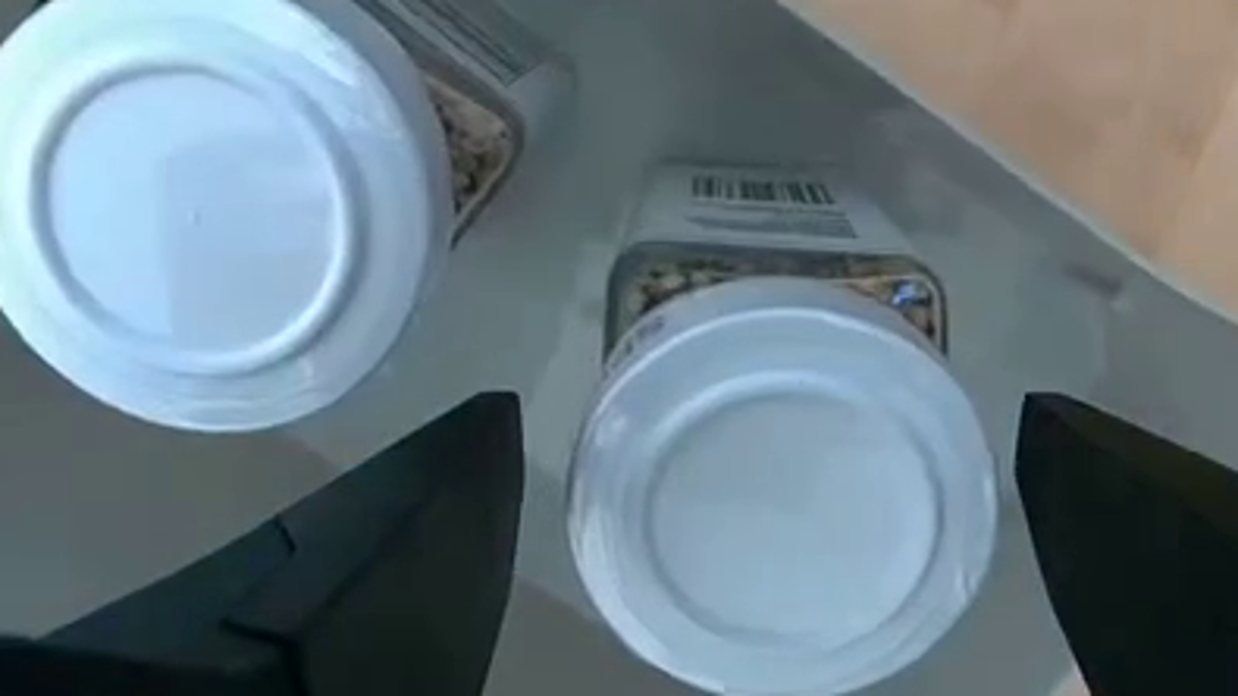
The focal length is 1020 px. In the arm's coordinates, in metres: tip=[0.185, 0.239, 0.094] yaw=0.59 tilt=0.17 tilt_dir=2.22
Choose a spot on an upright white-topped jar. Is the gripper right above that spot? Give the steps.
Upright white-topped jar: pixel (781, 481)
Spot straight below the gripper: (775, 451)
Gap right in the image ≈ -0.001 m
Gap up in the image ≈ 0.002 m
Image right, in the arm's axes = (cos(yaw), sin(yaw)) = (cos(0.59), sin(0.59)) = (0.831, 0.556)
Image up, in the arm's axes = (-sin(yaw), cos(yaw)) = (-0.556, 0.831)
Move = gap right × image right + gap up × image up = -0.001 × (0.831, 0.556) + 0.002 × (-0.556, 0.831) = (-0.002, 0.001) m
Target = tip + move = (0.185, 0.239) + (-0.002, 0.001) = (0.183, 0.240) m
Length of the move = √((-0.002)² + 0.001²) = 0.002 m
Lined up (within 0.02 m)? 0.002 < 0.02, so yes
